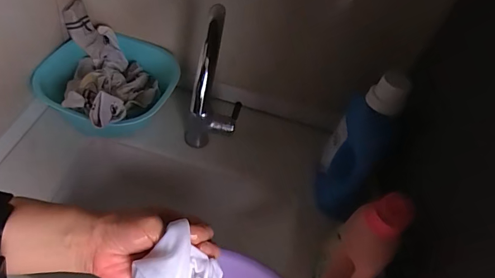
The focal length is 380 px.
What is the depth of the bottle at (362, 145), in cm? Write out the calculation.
Edges: (395, 70), (323, 213)
Real span ≈ 28.3 cm
Apparent span = sqrt((395 - 323)^2 + (213 - 70)^2) = 160 px
Depth = focal length * real span / apparent span = 380 * 28.3 / 160 = 67.2 cm
